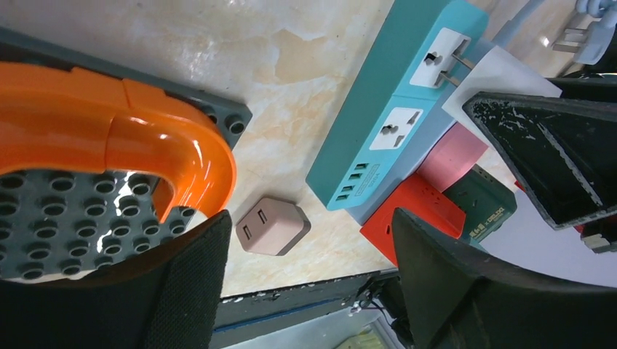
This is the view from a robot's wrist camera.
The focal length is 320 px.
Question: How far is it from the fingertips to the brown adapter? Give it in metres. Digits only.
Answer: 0.087

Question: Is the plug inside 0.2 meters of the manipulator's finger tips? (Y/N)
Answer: Y

